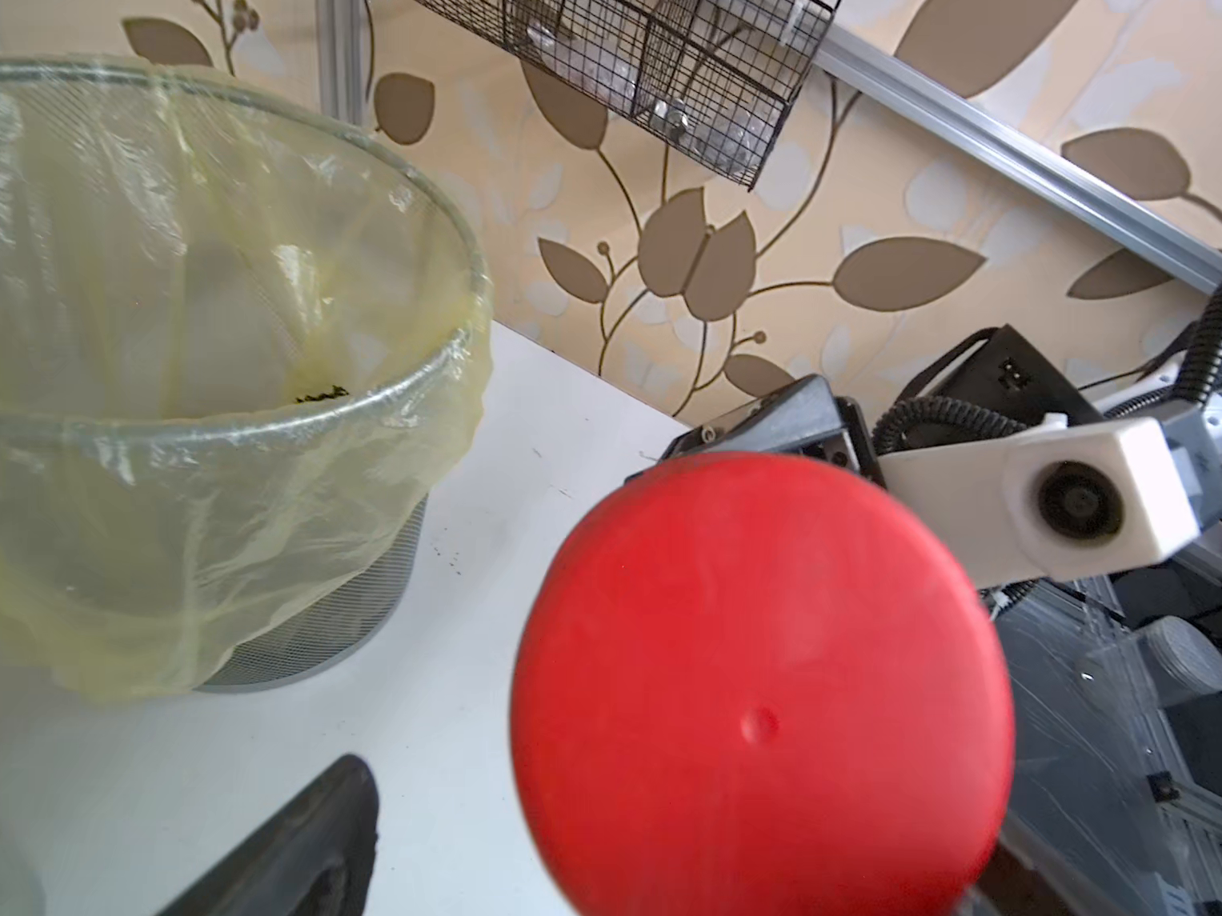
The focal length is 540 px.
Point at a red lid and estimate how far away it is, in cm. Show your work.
Position in the image: (763, 734)
Endpoints: (511, 707), (1011, 707)
Size in pixels = 1011 - 511 = 500 px
Physical size ≈ 6.3 cm
Depth = focal length * physical size / size in pixels = 540 * 6.3 / 500 = 6.8 cm
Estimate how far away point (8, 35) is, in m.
0.38
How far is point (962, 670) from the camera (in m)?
0.07
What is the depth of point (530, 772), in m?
0.07
